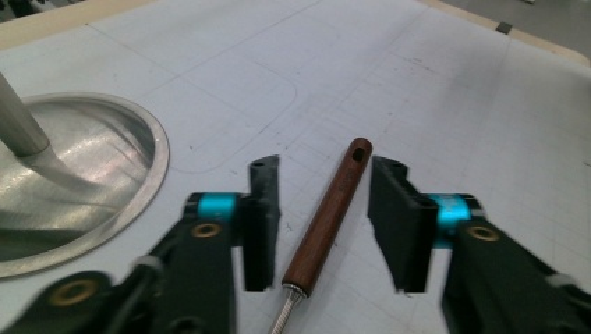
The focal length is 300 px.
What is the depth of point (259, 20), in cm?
37.0
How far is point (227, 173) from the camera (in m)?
0.214
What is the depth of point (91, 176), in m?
0.192
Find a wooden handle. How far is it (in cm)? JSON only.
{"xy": [328, 216], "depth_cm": 18.5}
